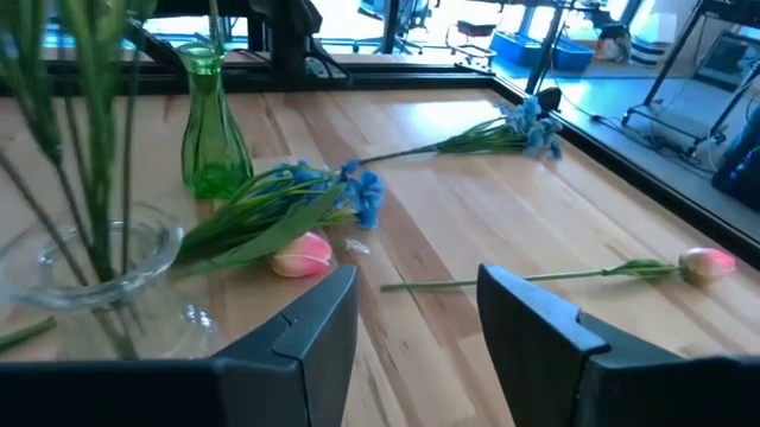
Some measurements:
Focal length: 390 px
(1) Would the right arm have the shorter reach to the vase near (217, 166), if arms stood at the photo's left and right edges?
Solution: No.
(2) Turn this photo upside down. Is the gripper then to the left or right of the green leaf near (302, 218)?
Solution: Left.
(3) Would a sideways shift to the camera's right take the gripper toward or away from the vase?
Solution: Away from.
